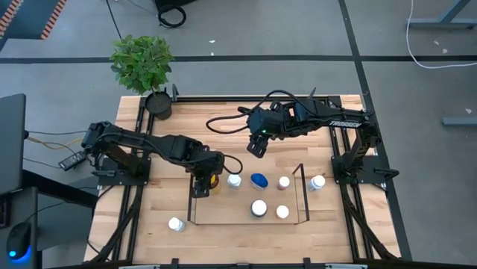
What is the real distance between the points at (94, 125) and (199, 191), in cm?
36.2
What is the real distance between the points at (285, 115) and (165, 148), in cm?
32.5
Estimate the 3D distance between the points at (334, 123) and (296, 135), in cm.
9.7
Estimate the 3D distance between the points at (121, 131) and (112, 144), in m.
0.04
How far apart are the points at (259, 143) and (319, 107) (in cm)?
20.2
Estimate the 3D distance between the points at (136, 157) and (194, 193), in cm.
30.8
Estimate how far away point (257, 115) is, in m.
0.59
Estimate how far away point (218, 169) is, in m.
0.68
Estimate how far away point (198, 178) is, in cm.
78.2
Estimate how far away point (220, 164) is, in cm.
69.6
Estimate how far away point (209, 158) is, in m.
0.66
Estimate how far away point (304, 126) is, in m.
0.56
